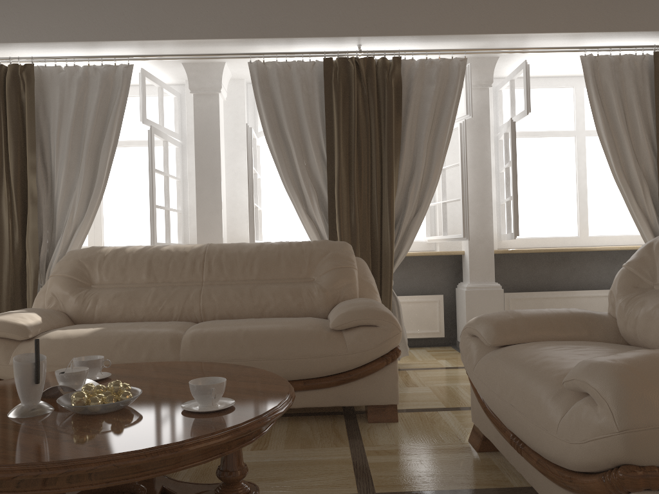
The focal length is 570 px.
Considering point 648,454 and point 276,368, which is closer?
point 648,454

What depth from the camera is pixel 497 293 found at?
4.43 m

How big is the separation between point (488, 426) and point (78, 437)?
1470 millimetres

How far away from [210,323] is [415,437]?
114cm

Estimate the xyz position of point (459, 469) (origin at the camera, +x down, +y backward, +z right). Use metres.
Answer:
(0.83, -2.12, 0.48)

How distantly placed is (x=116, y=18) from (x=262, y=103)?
3.69 feet

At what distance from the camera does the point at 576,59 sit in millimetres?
4545

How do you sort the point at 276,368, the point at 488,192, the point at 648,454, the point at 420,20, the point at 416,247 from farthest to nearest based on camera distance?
the point at 416,247
the point at 488,192
the point at 420,20
the point at 276,368
the point at 648,454

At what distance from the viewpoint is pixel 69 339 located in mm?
2703

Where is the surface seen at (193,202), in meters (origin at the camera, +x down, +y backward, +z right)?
(-0.38, -4.79, -1.14)

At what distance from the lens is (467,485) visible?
1.98 m

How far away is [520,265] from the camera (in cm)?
485

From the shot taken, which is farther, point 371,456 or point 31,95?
point 31,95

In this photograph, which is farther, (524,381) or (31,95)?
(31,95)

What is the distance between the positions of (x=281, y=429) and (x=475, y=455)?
35.5 inches

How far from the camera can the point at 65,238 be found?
404 centimetres

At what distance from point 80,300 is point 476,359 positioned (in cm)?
219

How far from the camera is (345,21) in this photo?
393 cm

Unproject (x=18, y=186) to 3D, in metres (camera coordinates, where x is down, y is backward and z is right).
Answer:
(-0.42, -3.98, -2.17)

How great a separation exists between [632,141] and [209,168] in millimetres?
3172

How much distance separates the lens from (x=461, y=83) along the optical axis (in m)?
4.13

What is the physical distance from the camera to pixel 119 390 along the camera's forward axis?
1.62 meters

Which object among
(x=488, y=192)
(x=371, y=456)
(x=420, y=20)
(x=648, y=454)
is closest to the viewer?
(x=648, y=454)
